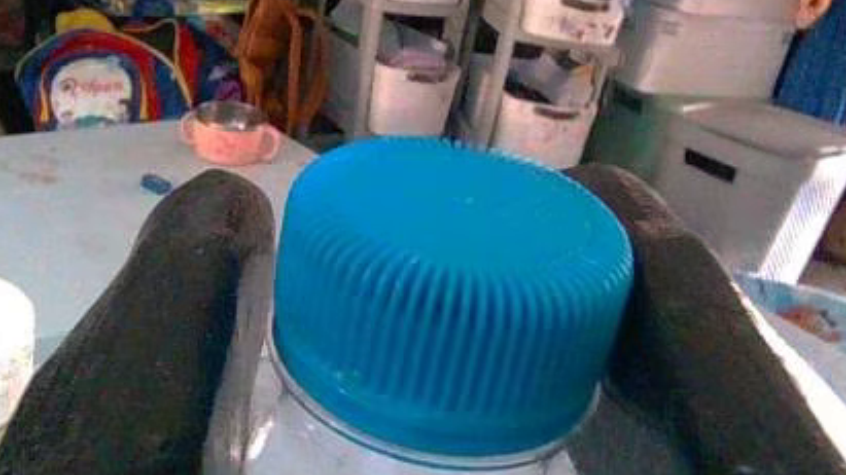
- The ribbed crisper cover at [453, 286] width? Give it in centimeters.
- 2.9 cm
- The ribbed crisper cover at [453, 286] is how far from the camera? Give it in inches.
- 2.5 in
